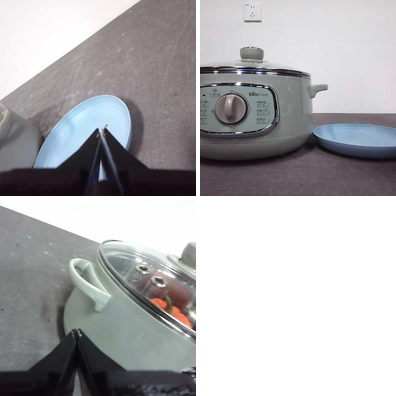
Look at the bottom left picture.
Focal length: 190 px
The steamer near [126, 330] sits 18.7 cm from the camera.
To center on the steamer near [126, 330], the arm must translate right.
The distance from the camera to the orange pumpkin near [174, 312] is 27.6 cm.
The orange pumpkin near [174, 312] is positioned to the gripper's right.
